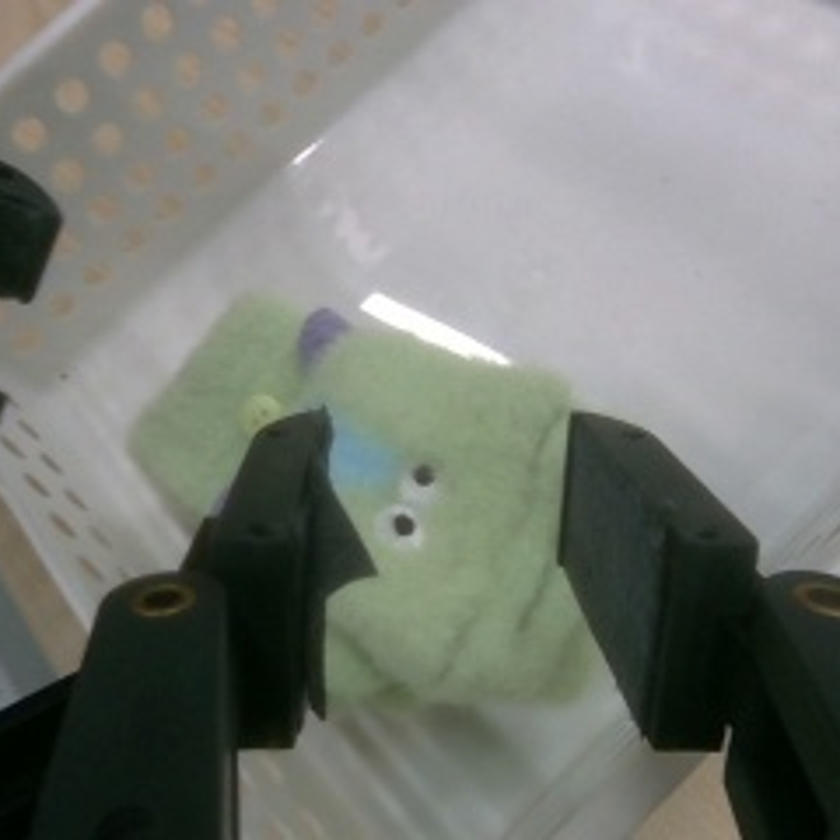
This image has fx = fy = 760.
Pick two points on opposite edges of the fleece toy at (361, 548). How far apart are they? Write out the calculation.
True span: about 8.1 cm
Edge pixels: (355, 330), (366, 701)
Apparent span = sqrt((366 - 355)^2 + (701 - 330)^2) = 371 px
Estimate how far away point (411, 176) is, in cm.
24.5
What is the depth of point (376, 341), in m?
0.17
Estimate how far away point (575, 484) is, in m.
0.10
